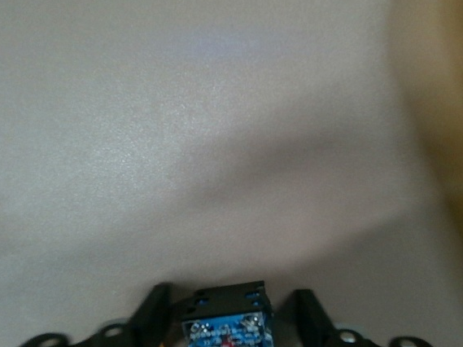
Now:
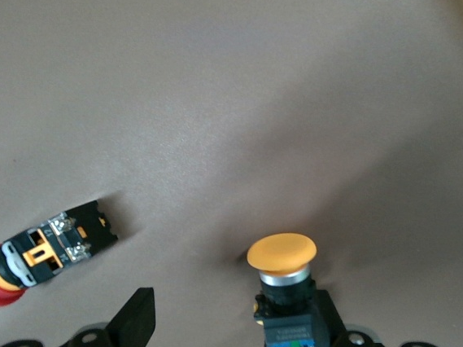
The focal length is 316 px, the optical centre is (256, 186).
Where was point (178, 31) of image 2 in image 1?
[64, 43]
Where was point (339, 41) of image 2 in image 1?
[261, 111]
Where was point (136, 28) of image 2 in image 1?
[10, 23]
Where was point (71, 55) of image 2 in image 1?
out of view
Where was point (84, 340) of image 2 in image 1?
on the gripper
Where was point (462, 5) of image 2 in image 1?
[419, 111]
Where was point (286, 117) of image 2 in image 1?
[175, 187]
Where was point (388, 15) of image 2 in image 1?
[328, 97]
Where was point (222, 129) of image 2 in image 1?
[94, 180]
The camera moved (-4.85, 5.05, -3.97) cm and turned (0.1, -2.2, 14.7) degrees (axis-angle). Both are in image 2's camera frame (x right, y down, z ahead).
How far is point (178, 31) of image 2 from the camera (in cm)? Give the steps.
Same point in image 1: (64, 43)
Lens distortion: small
Without the rotation = (64, 43) rotated by (-0.1, 2.2, -14.7) degrees = (51, 98)
Shift in x = 51 - 178 = -127 px
Pixels from centre = 51 - 256 = -205 px
Depth = (focal length × move right - pixels from centre × move ahead) / shift = (316 × (-4.85) - (-205) × (-3.97)) / (-127) = (-1532.6 - 813.85) / (-127) = -2346.45 / (-127) = 18.5 cm
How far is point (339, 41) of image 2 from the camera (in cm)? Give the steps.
Same point in image 1: (261, 111)
Lens distortion: small
Without the rotation = (261, 111) rotated by (-0.1, 2.2, -14.7) degrees = (254, 111)
Shift in x = 254 - 339 = -85 px
Pixels from centre = 254 - 256 = -2 px
Depth = (focal length × move right - pixels from centre × move ahead) / shift = (316 × (-4.85) - (-2) × (-3.97)) / (-85) = (-1532.6 - 7.94) / (-85) = -1540.54 / (-85) = 18.1 cm
